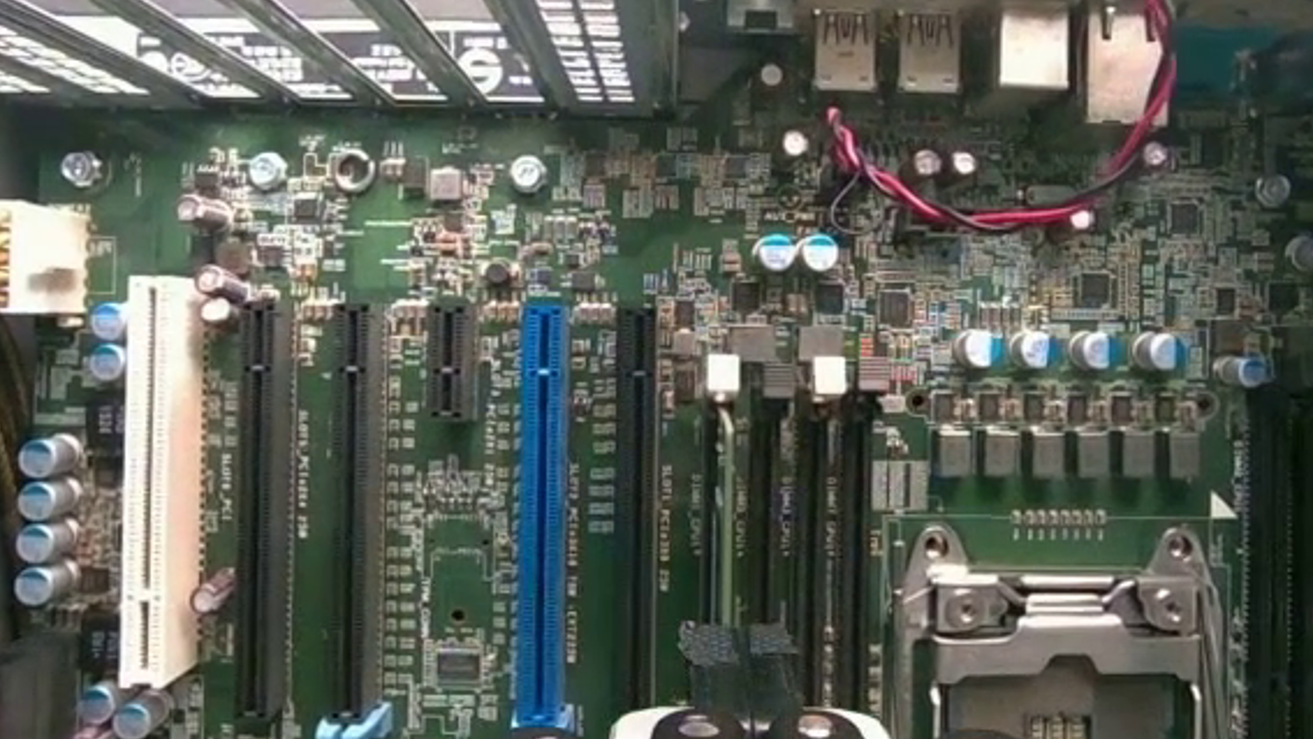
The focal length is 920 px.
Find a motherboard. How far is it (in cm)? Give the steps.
Pixel: (526, 399)
Endpoints: (84, 472), (1246, 430)
Size in pixels = √((1246 − 84)² + (472 − 430)²) = 1163 px
Physical size ≈ 26.5 cm
Depth = focal length × physical size ÷ size in pixels = 920 × 26.5 ÷ 1163 = 21.0 cm
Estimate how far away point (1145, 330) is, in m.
0.209
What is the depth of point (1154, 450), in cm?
20.6
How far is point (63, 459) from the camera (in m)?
0.198
